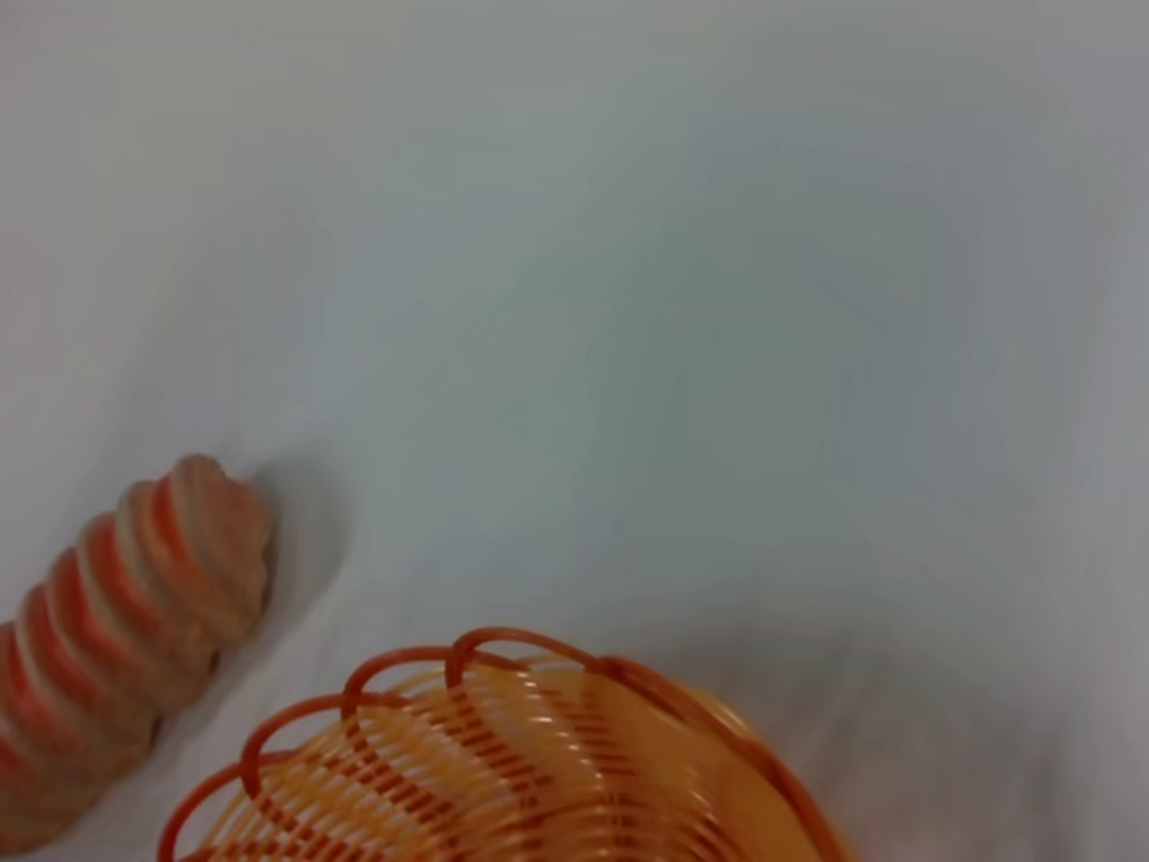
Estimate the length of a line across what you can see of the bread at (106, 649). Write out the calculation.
Real size ≈ 6.3 cm
Edges: (34, 587), (179, 713)
Size in pixels = sqrt((179 - 34)^2 + (713 - 587)^2) = 192 px
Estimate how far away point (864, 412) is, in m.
0.265
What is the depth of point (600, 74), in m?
0.353
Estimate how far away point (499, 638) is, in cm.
28.5
